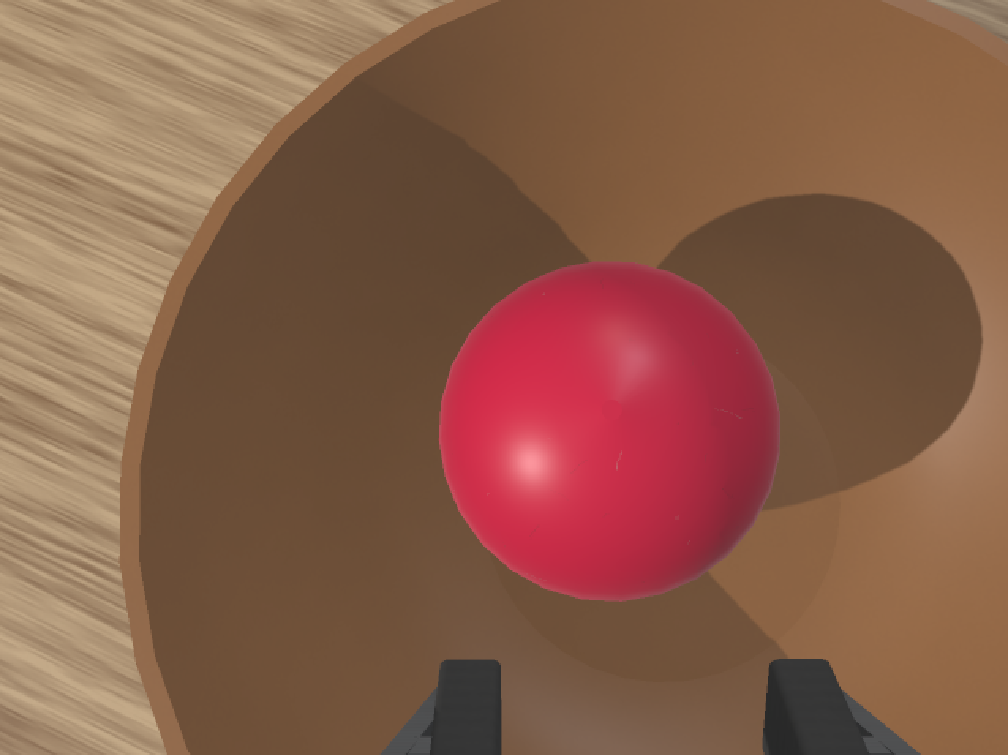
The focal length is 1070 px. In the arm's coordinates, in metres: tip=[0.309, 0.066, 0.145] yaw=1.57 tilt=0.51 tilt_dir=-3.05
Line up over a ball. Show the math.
Ball: pixel (610, 431)
Where the gripper would land: (609, 619)
Gap right in the image ≈ -0.001 m
Gap up in the image ≈ 0.031 m
Image right, in the arm's axes = (cos(yaw), sin(yaw)) = (cos(1.57), sin(1.57)) = (0.001, 1.000)
Image up, in the arm's axes = (-sin(yaw), cos(yaw)) = (-1.000, 0.001)
Move = gap right · image right + gap up · image up = -0.001 · (0.001, 1.000) + 0.031 · (-1.000, 0.001) = (-0.031, -0.001) m
Target = tip + move = (0.309, 0.066) + (-0.031, -0.001) = (0.278, 0.065) m
Distance to move = √((-0.031)² + (-0.001)²) = 0.031 m
Already lined up (within 0.02 m)? 0.031 ≥ 0.02, so no
